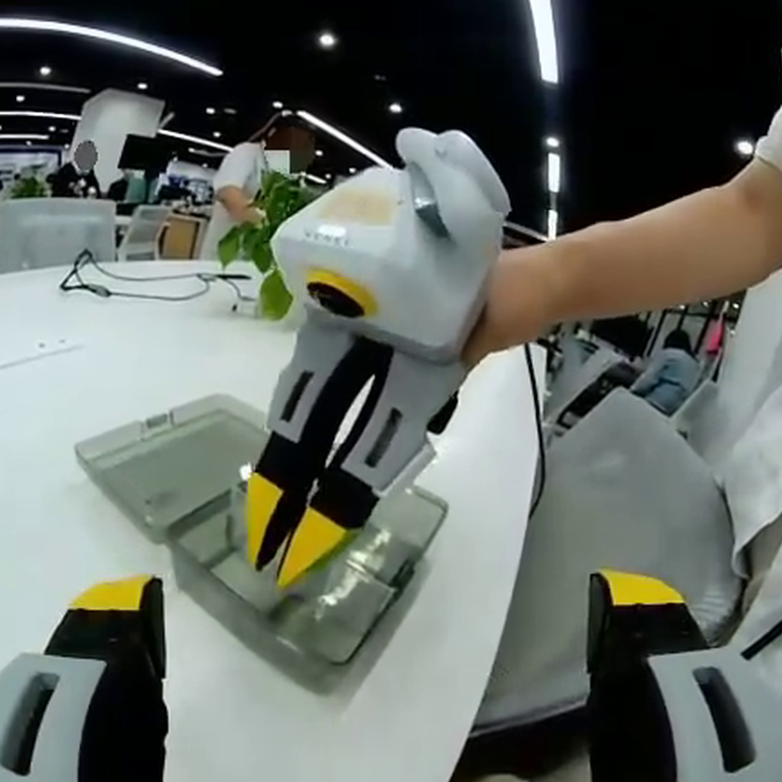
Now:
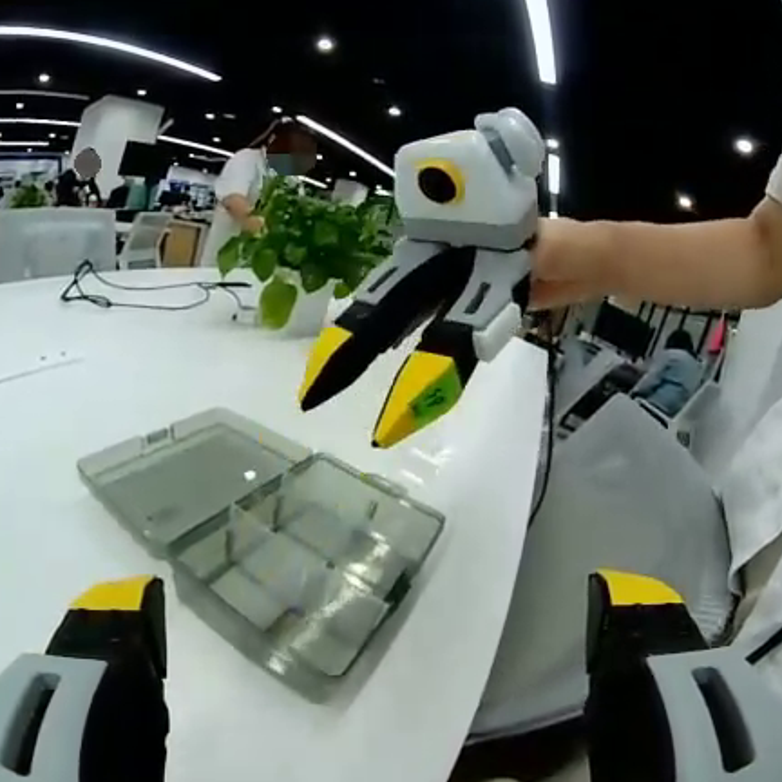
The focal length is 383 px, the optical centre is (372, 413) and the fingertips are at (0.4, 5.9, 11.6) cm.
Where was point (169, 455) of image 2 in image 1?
[168, 440]
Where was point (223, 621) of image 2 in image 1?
[224, 607]
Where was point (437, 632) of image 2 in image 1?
[440, 621]
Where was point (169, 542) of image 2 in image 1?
[168, 525]
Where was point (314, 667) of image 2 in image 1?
[317, 654]
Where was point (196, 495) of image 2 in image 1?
[196, 479]
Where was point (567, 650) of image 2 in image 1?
[571, 641]
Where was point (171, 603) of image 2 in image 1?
[169, 592]
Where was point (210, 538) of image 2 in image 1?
[211, 522]
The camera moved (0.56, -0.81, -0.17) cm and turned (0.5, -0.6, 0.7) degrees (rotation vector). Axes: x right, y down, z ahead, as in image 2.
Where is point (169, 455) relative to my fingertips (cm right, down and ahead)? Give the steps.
In image 1: (168, 440)
Lens distortion: too large to triangulate
Depth by eye ≈ 28.0 cm
Right of the camera ≈ -16.6 cm
Down from the camera ≈ 3.4 cm
From the fingertips = (right, down, depth) - fingertips = (-16.6, 3.4, 28.0) - (0.4, 5.9, 11.6) = (-17.0, -2.5, 16.4) cm
Between the fingers? no
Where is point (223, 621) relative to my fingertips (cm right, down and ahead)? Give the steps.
In image 1: (224, 607)
Lens distortion: too large to triangulate
Depth by eye ≈ 17.5 cm
Right of the camera ≈ -8.1 cm
Down from the camera ≈ 11.4 cm
From the fingertips = (right, down, depth) - fingertips = (-8.1, 11.4, 17.5) - (0.4, 5.9, 11.6) = (-8.5, 5.5, 5.9) cm
Between the fingers? no
